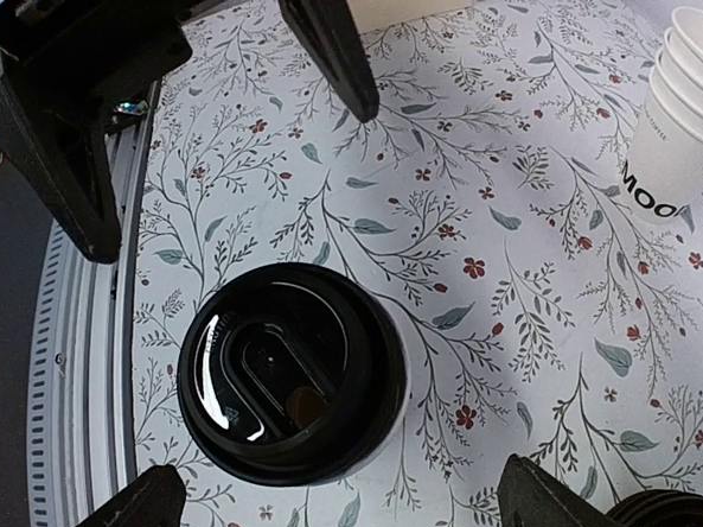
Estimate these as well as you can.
in-plane offset from the gripper's centerline to the cup located at (668, 165): right: 23.0 cm, then up: 7.3 cm
forward gap from the fingertips along the approach axis to the cup located at (668, 165): 15.6 cm
the black lid located at (293, 370) fingertip range: 5.6 cm
